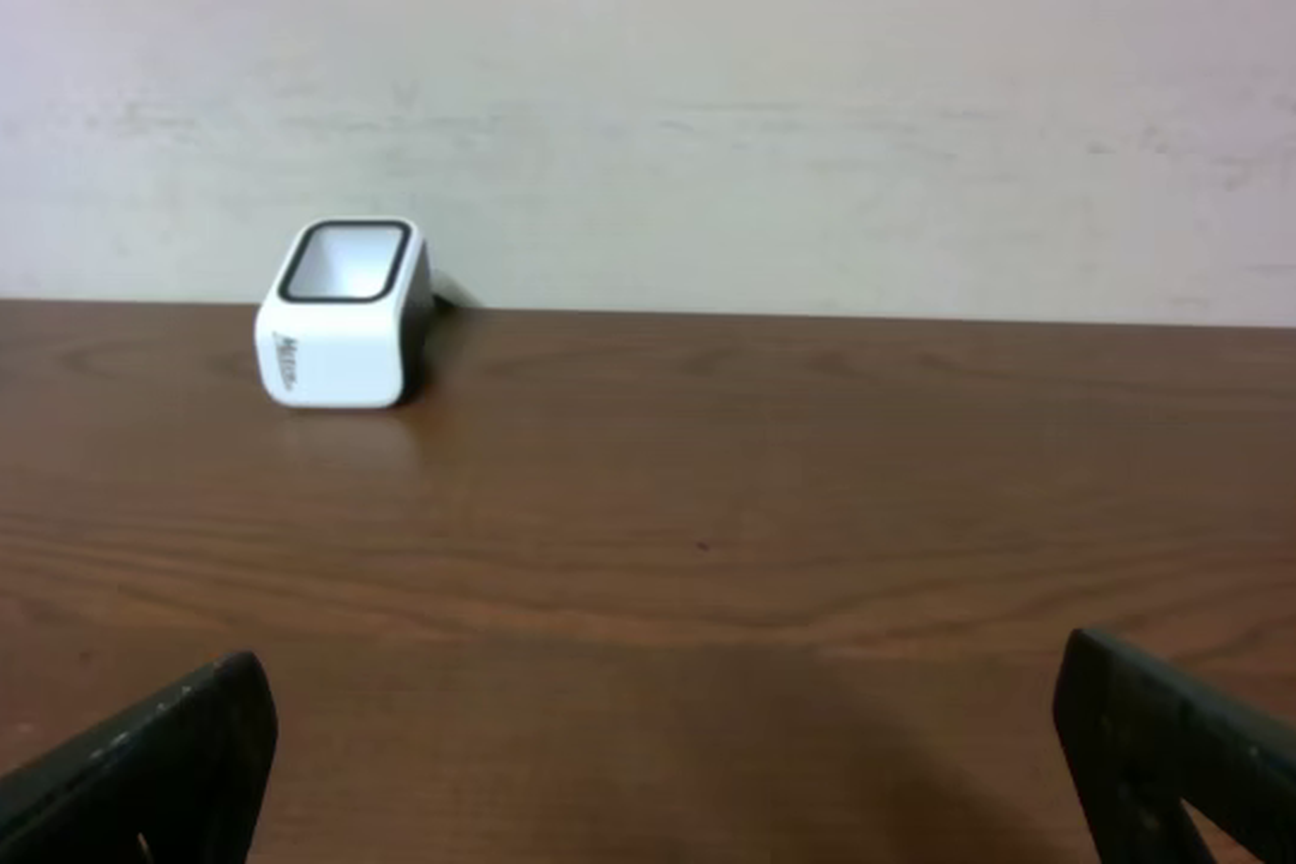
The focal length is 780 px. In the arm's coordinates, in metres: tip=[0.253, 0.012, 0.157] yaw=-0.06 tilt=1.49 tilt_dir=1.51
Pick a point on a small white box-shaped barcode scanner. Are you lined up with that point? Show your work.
Small white box-shaped barcode scanner: pixel (344, 315)
Where the gripper would land if it went straight down: below the picture
Offset right in the picture ≈ -0.182 m
Offset up in the picture ≈ 0.369 m
Picture right, in the arm's axes = (cos(yaw), sin(yaw)) = (cos(-0.06), sin(-0.06)) = (0.998, -0.060)
Picture up, in the arm's axes = (-sin(yaw), cos(yaw)) = (0.060, 0.998)
Move = offset right · picture right + offset up · picture up = -0.182 · (0.998, -0.060) + 0.369 · (0.060, 0.998) = (-0.159, 0.379) m
New position = tip + move = (0.253, 0.012) + (-0.159, 0.379) = (0.094, 0.391) m
Distance to move = √((-0.159)² + 0.379²) = 0.411 m
Lined up (within 0.02 m)? 0.411 ≥ 0.02, so no
